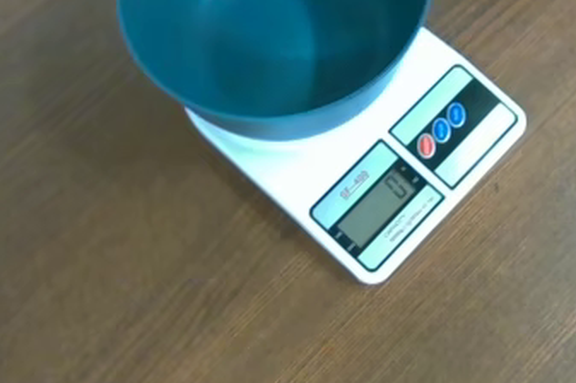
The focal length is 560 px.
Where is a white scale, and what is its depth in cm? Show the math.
Pixel: (371, 180)
Endpoints: (280, 205), (435, 37)
Apparent size = √((435 − 280)² + (205 − 37)²) = 229 px
True size ≈ 15.3 cm
Distance = focal length × true size ÷ apparent size = 560 × 15.3 ÷ 229 = 37.4 cm
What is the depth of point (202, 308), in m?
0.355
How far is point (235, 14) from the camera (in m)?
0.359
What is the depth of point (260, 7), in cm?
36.0
